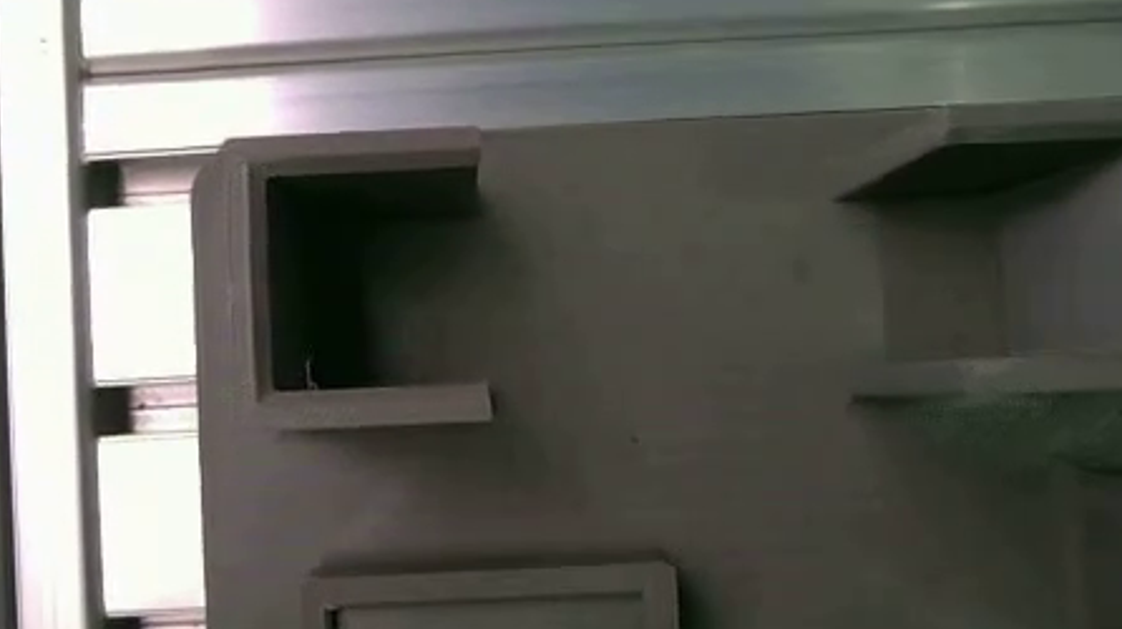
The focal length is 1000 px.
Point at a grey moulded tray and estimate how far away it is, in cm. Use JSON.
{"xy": [1040, 230], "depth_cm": 15.3}
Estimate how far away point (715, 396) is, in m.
0.166
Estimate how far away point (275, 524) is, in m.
0.166
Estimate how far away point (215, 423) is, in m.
0.168
